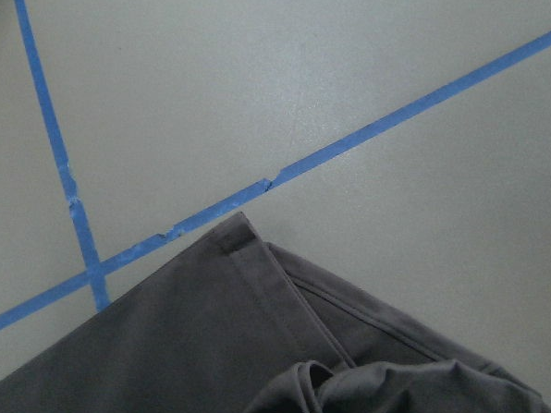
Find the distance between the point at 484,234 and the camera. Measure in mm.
About 246 mm
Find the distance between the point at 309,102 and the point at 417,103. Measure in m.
About 0.075 m
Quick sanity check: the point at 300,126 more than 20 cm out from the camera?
Yep
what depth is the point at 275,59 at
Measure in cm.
About 33.2 cm
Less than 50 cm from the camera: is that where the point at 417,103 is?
Yep
